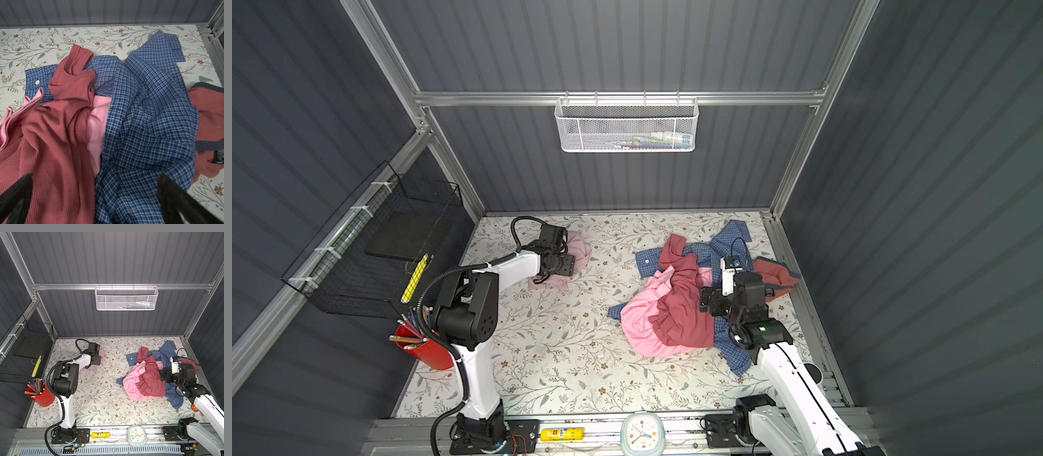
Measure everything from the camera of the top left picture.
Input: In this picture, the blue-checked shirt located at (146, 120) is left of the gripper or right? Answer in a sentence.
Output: With respect to the fingers, the blue-checked shirt located at (146, 120) is located on the right.
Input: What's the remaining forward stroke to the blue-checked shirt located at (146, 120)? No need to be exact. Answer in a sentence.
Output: The approach depth from the fingertips to the blue-checked shirt located at (146, 120) is about 0.11 meters.
